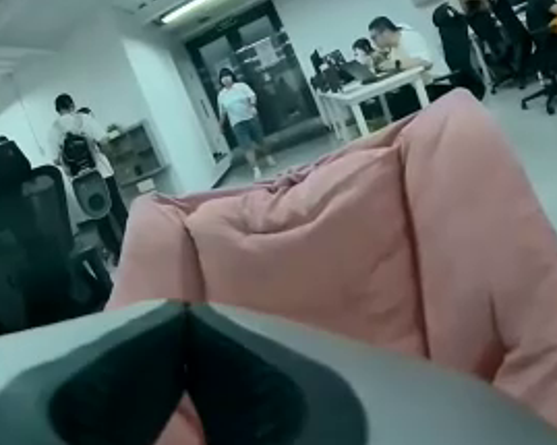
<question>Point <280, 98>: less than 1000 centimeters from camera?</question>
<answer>Yes</answer>
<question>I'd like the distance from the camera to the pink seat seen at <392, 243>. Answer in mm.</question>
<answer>Approximately 465 millimeters</answer>
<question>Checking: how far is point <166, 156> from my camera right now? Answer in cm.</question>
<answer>Approximately 352.0 centimeters</answer>
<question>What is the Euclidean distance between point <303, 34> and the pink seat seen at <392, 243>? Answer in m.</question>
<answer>Approximately 5.041 meters</answer>
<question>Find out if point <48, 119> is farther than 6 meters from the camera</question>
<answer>No</answer>
